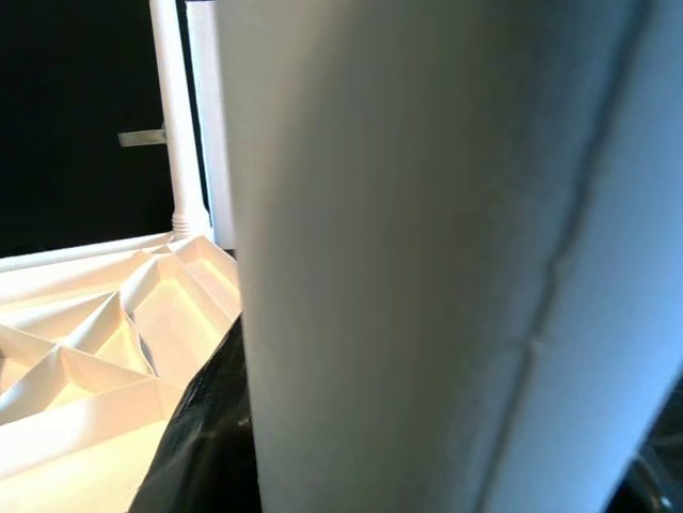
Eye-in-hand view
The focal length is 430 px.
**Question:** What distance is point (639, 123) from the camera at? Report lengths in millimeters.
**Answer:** Close to 48 mm.

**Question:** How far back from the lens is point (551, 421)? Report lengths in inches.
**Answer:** About 2.4 in.

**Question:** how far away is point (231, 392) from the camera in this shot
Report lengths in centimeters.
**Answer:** Roughly 7.0 cm from the viewpoint.

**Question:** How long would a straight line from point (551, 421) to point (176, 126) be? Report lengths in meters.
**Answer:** Looks like 0.603 m.

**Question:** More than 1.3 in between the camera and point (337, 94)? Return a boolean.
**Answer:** true

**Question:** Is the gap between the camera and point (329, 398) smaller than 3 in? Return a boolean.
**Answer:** true

